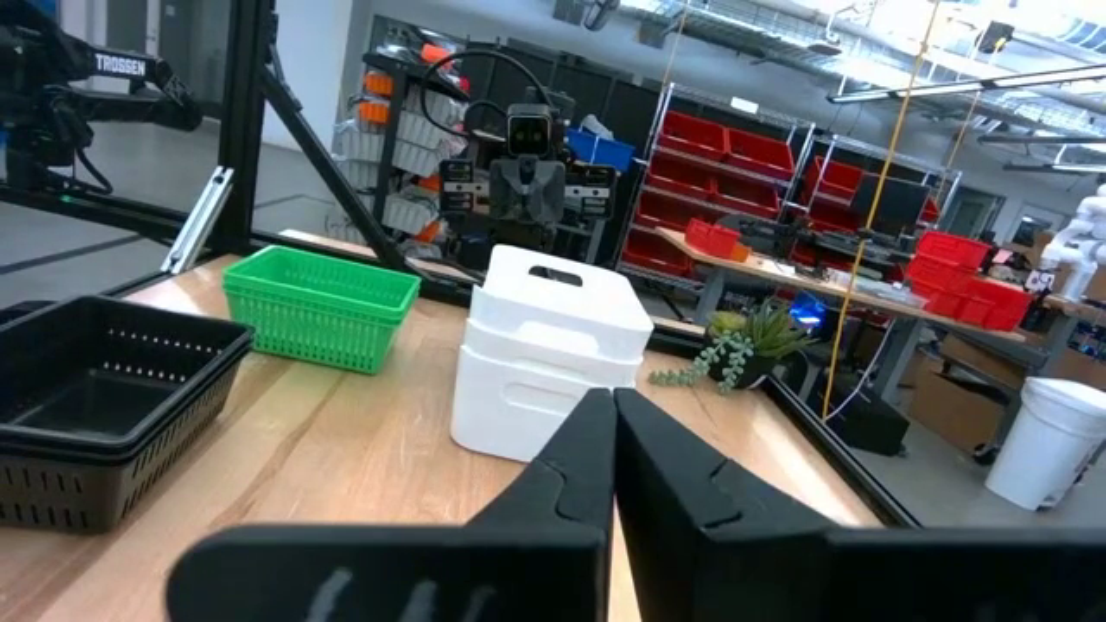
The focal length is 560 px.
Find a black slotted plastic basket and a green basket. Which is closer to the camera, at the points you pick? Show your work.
Black slotted plastic basket: at (116, 368), depth: about 37.3 cm
Green basket: at (324, 304), depth: about 45.8 cm
Comparison: 37.3 < 45.8
Closer to the camera: black slotted plastic basket
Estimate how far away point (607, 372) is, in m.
0.40
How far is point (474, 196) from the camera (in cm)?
57.6
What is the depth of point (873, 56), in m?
4.33
